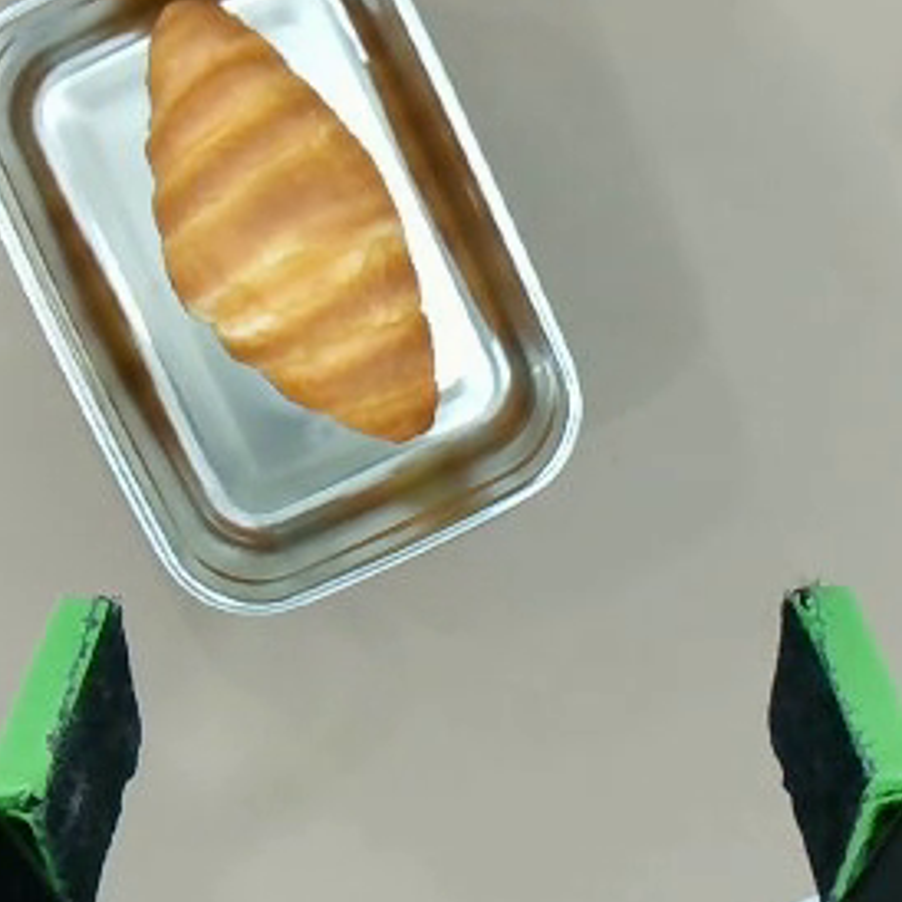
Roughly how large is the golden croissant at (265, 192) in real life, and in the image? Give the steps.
Actual size ≈ 13.1 cm
Endpoints: (202, 3), (342, 421)
Size in the image = √((342 - 202)² + (421 - 3)²) = 441 px
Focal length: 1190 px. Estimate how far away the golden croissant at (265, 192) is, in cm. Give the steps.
Depth = focal length · actual size / size in the image = 1190 · 13.1 / 441 = 35.3 cm
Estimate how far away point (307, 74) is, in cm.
36.6
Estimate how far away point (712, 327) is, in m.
0.389
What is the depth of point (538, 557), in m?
0.389
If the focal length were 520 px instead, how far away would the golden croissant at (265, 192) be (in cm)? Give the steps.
Depth = focal length · actual size / size in the image = 520 · 13.1 / 441 = 15.4 cm
